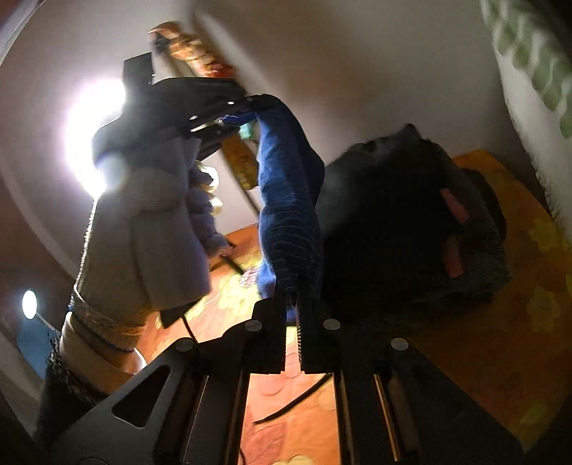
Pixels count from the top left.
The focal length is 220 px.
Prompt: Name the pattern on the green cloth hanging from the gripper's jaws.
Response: The hanging cloth is blue, not green.

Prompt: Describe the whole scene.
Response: A gloved hand on the left holds a black gripping device with a strip of blue fabric hanging from it. Behind it, a dark bundle of cloth rests on an orange surface with a yellow floral pattern, next to a pale wall. Bright light glares on the left, and black gripper parts fill the bottom of the view.

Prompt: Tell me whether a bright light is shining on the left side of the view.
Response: Yes, a bright light is glaring on the left.

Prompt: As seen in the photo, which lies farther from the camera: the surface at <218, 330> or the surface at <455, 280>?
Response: the surface at <218, 330>

